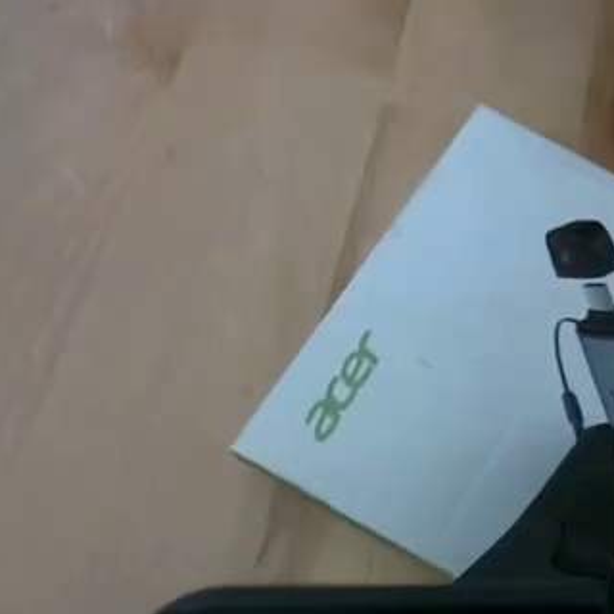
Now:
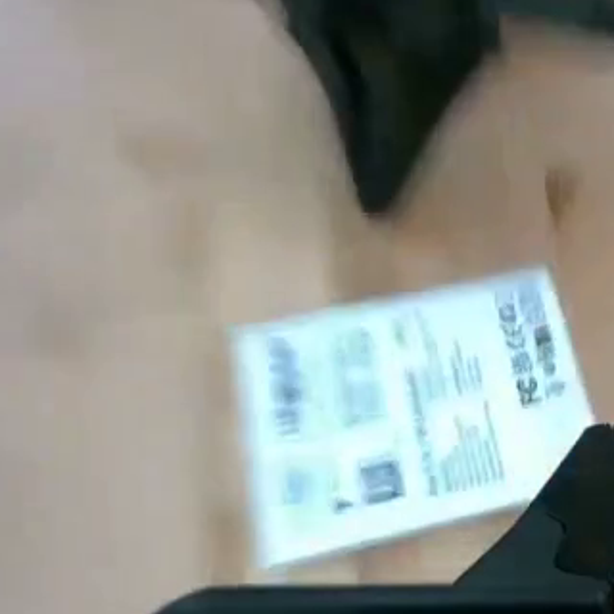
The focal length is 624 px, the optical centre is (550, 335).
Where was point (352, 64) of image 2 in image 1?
moved
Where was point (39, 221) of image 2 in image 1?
out of view
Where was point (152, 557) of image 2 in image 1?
[234, 391]
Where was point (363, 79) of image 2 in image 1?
moved
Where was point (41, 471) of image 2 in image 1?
[105, 195]
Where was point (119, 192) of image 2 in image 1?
out of view
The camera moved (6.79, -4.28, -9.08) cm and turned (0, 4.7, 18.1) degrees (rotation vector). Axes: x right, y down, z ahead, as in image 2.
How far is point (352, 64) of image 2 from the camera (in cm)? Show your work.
Same point in image 1: it moved, so can't triangulate
Estimated depth ≈ 20.3 cm
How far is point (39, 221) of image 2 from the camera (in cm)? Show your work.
Same point in image 1: out of view, so can't triangulate
Estimated depth ≈ 23.5 cm
